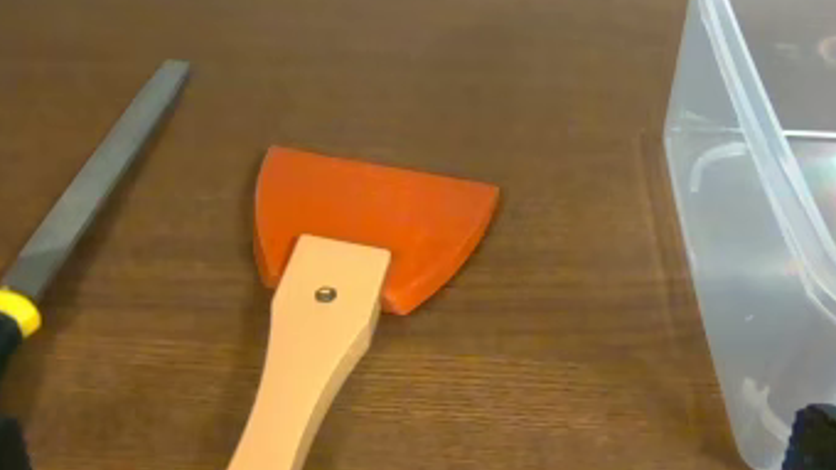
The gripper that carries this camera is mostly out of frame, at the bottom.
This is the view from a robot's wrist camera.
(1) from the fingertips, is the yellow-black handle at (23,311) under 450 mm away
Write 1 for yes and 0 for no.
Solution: 1
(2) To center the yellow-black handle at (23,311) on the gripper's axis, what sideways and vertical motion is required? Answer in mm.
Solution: Left: 129 mm, down: 86 mm
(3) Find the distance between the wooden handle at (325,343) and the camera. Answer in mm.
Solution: Approximately 255 mm
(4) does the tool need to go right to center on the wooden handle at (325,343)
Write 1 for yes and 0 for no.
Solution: 0
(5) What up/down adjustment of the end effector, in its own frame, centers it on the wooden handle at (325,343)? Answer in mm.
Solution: Down: 90 mm
